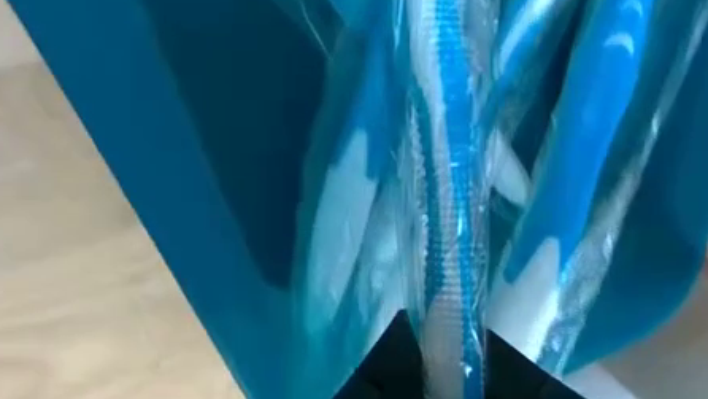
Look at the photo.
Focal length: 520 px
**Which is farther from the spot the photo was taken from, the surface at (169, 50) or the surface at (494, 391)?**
the surface at (169, 50)

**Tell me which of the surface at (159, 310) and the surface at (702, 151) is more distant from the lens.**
the surface at (159, 310)

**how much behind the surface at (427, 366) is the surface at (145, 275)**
around 3.1 inches

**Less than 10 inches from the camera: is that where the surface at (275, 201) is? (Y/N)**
Y

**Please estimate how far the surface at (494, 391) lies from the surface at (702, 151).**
around 4.0 inches

